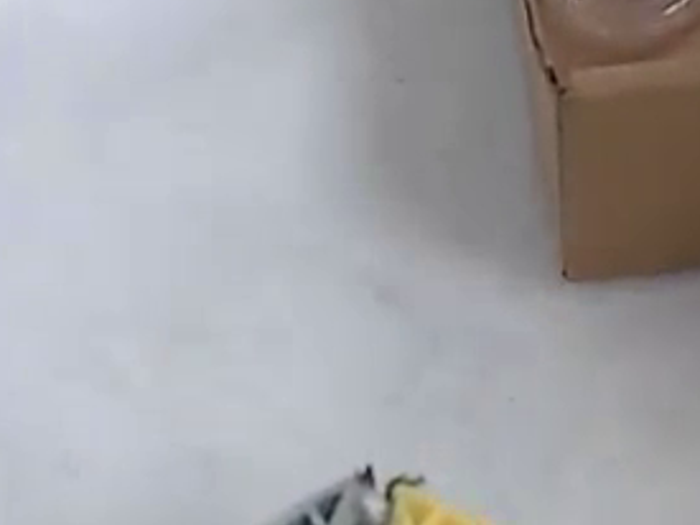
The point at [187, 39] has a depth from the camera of 0.297 meters.
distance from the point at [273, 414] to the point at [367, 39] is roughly 0.101 meters
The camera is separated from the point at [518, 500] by 0.221 meters.
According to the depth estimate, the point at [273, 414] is 0.238 meters from the camera.
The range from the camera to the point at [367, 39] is 0.286 meters.
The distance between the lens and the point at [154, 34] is 0.300 meters.
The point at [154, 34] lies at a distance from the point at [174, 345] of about 0.091 meters.
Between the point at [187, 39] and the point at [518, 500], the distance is 0.147 meters.
